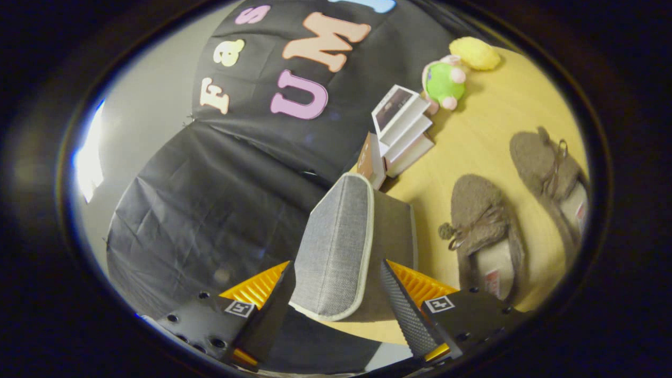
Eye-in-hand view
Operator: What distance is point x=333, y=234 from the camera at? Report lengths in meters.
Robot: 0.219 meters
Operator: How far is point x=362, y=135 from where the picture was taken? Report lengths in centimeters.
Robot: 91.9 centimeters
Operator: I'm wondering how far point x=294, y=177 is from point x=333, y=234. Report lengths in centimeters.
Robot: 89.6 centimeters
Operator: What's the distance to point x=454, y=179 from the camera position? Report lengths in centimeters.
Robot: 28.0 centimeters
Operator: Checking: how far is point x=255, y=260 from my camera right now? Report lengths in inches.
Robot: 29.1 inches
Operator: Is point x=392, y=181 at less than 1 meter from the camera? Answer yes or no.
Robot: yes
